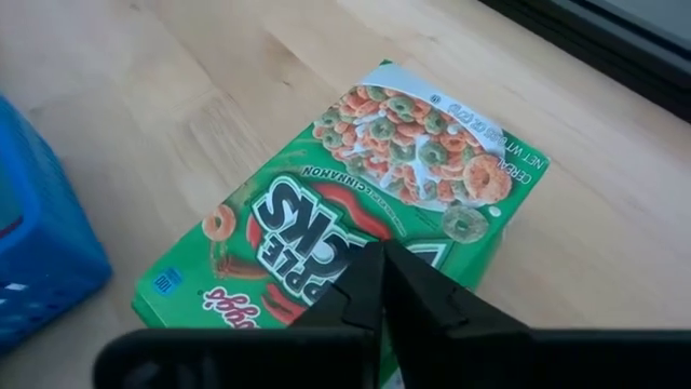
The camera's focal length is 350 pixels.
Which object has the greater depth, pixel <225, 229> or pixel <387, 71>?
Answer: pixel <387, 71>
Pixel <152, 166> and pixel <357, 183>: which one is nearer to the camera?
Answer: pixel <357, 183>
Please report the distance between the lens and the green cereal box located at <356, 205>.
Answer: 12.5 cm
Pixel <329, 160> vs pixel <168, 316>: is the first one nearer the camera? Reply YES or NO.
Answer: NO
